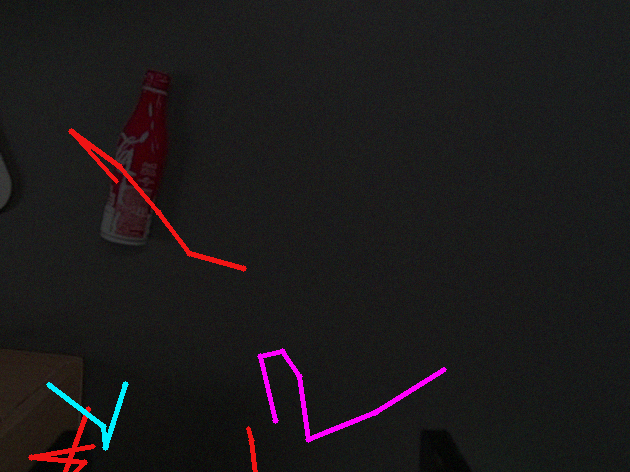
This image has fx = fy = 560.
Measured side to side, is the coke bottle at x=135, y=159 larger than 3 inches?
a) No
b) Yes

a

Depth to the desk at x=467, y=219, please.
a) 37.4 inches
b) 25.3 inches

b

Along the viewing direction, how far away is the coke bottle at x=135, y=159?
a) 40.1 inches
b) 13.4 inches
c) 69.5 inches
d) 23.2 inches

d

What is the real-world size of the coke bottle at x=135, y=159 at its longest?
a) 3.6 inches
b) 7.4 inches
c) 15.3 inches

b

